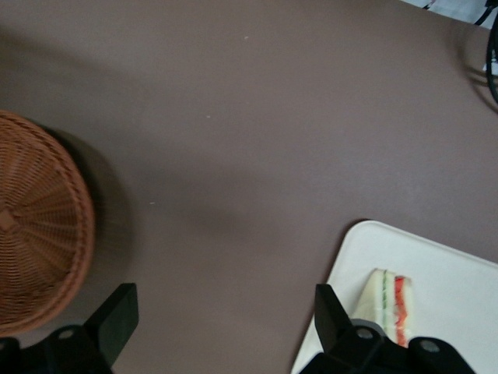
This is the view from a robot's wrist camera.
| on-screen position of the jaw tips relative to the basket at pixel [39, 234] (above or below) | below |
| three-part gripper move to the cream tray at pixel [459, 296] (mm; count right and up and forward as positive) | (+291, -125, +216) |
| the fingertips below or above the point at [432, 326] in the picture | above |
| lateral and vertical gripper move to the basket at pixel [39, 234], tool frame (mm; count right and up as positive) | (-278, -49) |
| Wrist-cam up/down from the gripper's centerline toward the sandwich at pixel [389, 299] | down |
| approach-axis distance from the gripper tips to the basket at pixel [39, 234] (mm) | 246 |
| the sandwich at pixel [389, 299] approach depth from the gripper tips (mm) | 208 |
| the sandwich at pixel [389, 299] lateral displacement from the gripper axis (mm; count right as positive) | +193 |
